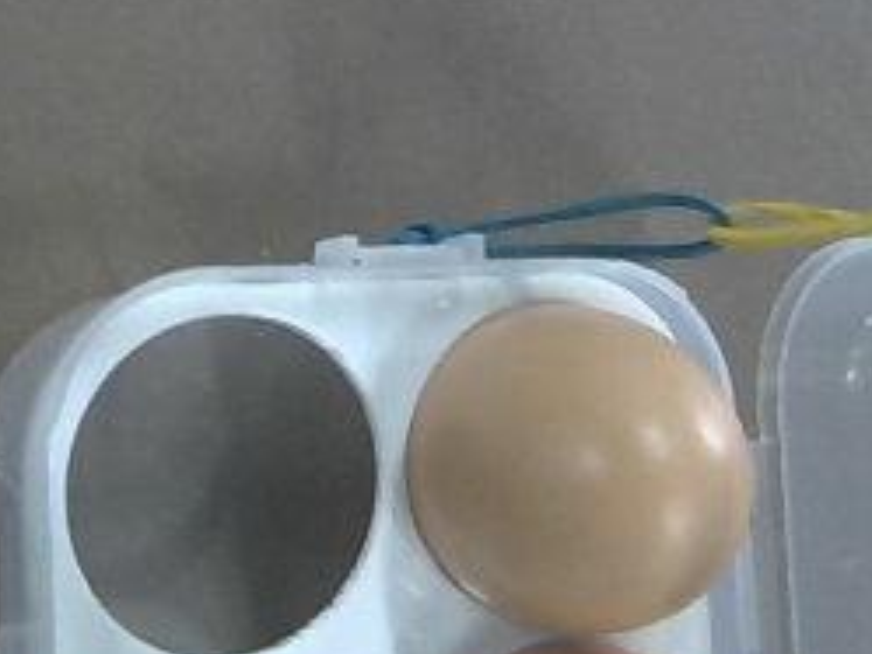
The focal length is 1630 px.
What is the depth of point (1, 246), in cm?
22.5
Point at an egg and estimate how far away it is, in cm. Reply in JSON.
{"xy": [576, 463], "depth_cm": 20.4}
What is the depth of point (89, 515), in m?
0.223
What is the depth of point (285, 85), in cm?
24.7
